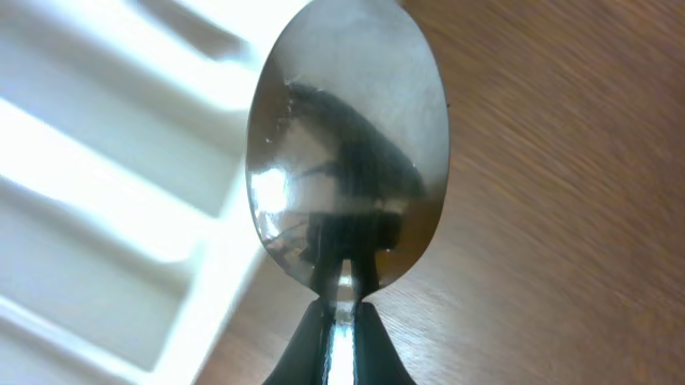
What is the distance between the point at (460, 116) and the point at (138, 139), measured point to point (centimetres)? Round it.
17 cm

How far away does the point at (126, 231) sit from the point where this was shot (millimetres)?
212 mm

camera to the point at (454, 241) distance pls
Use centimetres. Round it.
19 cm

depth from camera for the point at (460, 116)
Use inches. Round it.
7 in

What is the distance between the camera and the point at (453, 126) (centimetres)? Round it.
17 cm

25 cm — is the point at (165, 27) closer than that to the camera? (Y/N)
Y

